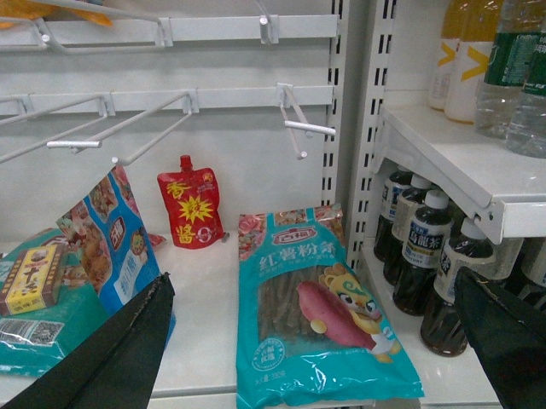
In this picture, how far from the camera is the teal noodle packet at (320, 306)? (in centimeters) No need to be exact.

Around 45 cm.

How far do the fingertips need to slide left or right to match up with the teal noodle packet at (320, 306)? (in centimeters) No need to be exact.

It comes to 4 cm to the right.

To point my fingers straight at the teal noodle packet at (320, 306), up or down in my image?

Should be down.

